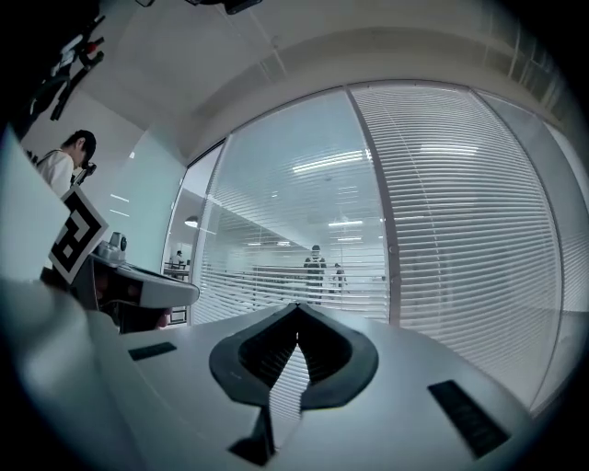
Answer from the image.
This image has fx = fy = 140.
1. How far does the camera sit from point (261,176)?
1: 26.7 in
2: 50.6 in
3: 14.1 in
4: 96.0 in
1
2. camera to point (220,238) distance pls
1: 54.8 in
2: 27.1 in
2
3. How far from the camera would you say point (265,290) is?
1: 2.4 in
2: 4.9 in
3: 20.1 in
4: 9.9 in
3
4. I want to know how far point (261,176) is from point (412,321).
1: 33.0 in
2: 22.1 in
1
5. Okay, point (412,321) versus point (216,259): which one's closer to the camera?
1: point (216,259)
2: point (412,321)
2
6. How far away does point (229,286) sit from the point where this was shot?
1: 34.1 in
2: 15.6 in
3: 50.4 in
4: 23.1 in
4
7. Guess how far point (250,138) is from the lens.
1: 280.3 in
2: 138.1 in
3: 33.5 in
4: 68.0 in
3
